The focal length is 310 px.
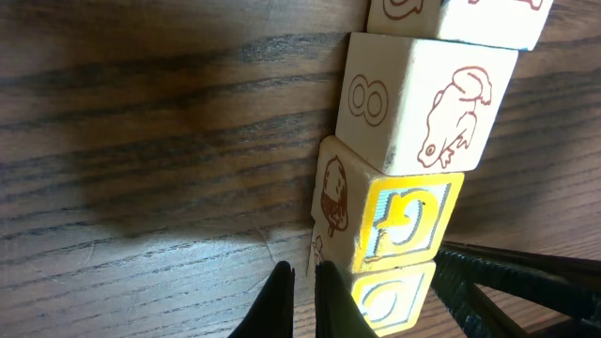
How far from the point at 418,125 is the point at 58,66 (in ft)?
0.265

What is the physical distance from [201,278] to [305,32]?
0.085 metres

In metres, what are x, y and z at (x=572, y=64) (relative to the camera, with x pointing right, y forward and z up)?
(0.107, 0.119, 0.042)

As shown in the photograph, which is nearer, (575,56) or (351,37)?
(351,37)

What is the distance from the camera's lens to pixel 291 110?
0.292ft

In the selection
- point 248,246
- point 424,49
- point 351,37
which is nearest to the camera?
point 424,49

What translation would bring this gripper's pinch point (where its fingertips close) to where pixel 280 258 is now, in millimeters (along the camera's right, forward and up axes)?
(-7, 16, 1)

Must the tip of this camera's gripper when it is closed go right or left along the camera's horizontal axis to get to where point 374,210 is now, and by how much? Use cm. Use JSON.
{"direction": "right", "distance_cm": 1.9}

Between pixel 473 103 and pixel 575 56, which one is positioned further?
pixel 575 56

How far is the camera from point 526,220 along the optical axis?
0.156 m

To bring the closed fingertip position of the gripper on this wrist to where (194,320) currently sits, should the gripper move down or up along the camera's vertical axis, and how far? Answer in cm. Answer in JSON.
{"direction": "down", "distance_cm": 2.2}

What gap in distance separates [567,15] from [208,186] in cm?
13.7

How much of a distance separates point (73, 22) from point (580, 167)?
8.33 inches

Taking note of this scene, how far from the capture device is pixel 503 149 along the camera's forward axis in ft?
0.417

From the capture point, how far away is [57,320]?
93 mm

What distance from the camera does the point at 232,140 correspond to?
87 mm

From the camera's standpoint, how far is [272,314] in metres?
0.064

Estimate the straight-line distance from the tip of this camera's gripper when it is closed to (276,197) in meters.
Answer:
0.026

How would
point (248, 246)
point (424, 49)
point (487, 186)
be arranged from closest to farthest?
point (424, 49), point (248, 246), point (487, 186)

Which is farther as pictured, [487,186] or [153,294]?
[487,186]

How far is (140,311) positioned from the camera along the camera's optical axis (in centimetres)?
10.1

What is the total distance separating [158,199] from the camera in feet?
0.286

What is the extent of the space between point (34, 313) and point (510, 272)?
0.146m

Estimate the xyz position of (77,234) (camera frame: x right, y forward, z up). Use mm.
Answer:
(-62, 83, -18)

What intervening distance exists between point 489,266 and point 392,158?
6.4 cm

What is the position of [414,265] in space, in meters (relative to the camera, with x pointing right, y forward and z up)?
(0.034, 0.090, -0.028)

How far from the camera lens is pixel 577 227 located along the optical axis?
17.9 centimetres
